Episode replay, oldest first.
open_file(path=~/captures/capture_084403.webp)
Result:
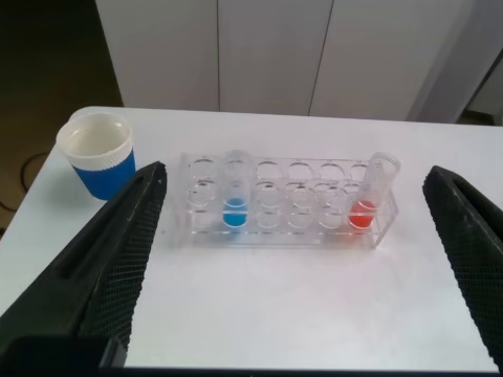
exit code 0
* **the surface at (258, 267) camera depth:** 38.2 cm
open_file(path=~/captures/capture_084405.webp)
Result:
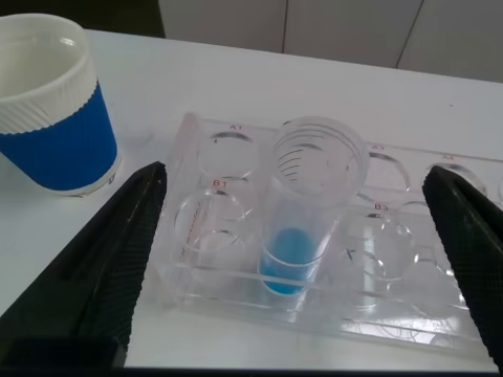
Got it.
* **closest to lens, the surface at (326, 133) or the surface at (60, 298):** The surface at (60, 298)
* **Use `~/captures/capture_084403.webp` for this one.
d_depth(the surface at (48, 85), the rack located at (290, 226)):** 146.4 cm
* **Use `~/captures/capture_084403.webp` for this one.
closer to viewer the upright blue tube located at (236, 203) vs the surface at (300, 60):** The upright blue tube located at (236, 203)
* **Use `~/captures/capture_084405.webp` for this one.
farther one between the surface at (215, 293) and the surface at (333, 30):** The surface at (333, 30)
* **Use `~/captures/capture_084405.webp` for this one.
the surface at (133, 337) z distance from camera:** 18.5 cm
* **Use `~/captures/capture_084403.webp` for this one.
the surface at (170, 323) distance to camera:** 33.9 cm
